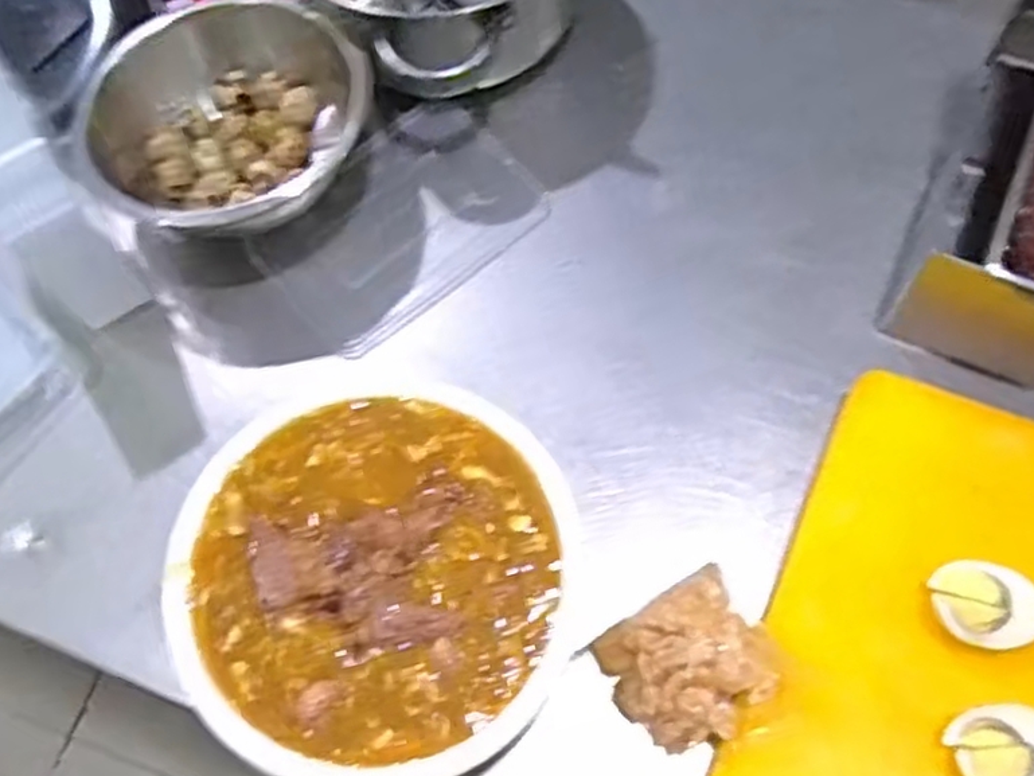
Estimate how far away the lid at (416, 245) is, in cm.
60.1
